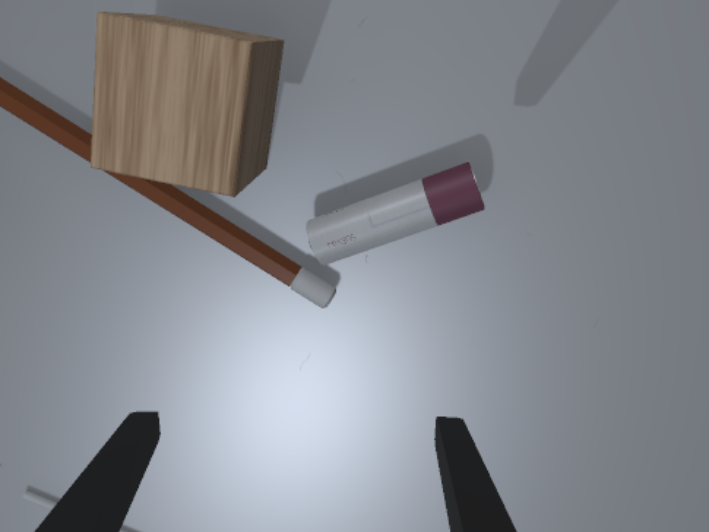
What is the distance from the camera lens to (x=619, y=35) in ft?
0.571

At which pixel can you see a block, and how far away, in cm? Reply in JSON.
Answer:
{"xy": [183, 101], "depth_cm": 15.3}

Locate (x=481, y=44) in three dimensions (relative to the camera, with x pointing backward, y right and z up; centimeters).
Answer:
(-17.8, 3.5, 6.0)

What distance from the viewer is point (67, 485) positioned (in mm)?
244

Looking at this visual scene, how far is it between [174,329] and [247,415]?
3.9 cm

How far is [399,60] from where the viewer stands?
0.181 meters

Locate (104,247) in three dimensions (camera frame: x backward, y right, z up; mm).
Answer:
(-209, -80, 6)

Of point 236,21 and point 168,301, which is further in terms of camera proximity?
point 168,301

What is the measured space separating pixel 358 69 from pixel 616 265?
9.5 cm

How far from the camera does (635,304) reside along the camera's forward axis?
7.83 inches

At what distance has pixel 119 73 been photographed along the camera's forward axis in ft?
0.501

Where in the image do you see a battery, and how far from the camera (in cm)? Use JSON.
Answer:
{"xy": [395, 214], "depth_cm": 18.2}

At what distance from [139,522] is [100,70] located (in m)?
0.172

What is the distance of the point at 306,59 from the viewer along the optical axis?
0.183 m

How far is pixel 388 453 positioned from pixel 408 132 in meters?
0.110

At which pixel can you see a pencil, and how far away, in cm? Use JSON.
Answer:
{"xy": [158, 192], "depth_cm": 19.3}

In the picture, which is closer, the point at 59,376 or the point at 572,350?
the point at 572,350

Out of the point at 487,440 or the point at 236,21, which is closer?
the point at 236,21

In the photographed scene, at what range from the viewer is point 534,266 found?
19.8cm

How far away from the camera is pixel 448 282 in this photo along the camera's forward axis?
0.663 ft
